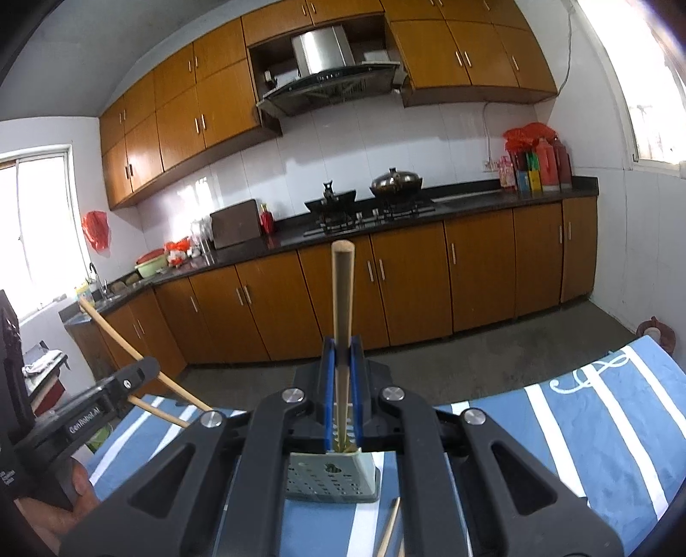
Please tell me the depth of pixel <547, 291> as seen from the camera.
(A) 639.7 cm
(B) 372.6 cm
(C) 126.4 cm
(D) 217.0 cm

(C) 126.4 cm

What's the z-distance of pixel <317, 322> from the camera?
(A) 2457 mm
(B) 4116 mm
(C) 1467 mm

(C) 1467 mm

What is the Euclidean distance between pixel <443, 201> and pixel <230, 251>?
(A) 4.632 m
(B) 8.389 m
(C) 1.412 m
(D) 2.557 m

(C) 1.412 m

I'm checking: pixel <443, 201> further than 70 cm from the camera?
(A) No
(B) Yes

(B) Yes

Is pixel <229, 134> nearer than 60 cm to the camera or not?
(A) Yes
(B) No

(B) No

